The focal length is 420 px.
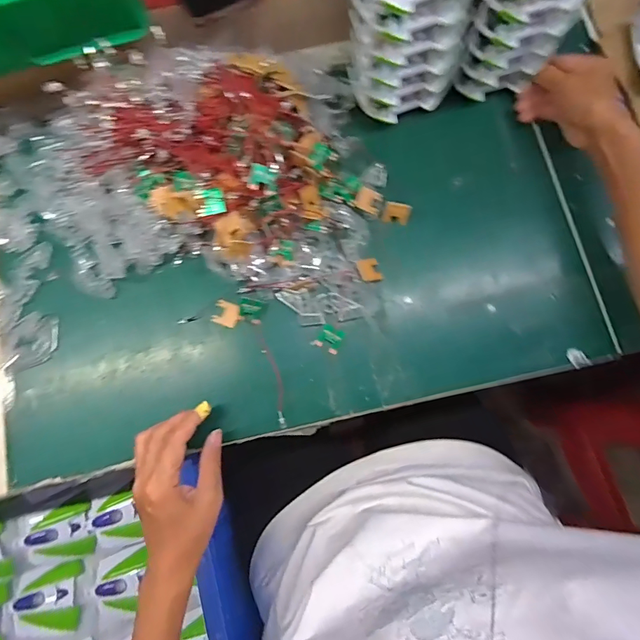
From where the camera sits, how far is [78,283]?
0.442 m

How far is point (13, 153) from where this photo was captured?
1.497ft

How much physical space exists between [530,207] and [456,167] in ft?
0.305

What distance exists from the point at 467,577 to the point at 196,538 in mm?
218

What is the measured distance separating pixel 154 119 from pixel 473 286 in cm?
36.5

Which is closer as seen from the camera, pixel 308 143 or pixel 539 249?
pixel 308 143

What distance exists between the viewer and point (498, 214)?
48.9 centimetres

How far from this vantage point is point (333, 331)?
1.474 feet

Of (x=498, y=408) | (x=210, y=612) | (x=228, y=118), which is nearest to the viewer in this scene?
(x=228, y=118)

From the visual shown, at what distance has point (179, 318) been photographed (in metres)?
0.448

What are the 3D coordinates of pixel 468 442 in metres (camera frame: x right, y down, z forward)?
(0.189, 0.155, 0.566)

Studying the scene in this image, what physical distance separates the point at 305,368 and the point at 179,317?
146mm

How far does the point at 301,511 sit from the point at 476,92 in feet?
1.799

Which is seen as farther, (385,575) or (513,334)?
(513,334)

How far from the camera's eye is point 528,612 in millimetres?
272

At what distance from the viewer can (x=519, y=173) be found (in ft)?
1.631

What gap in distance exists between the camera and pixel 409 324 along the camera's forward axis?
461 mm

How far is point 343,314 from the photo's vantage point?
1.483 ft

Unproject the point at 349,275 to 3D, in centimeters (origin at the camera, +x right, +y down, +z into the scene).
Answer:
(3.1, -5.0, 45.8)

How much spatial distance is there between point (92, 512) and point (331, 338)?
485 mm

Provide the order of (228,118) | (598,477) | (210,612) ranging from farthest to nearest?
(598,477)
(210,612)
(228,118)

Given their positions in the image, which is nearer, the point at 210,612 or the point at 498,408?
the point at 210,612

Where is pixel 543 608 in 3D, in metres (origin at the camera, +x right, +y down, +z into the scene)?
(0.131, 0.169, 0.268)
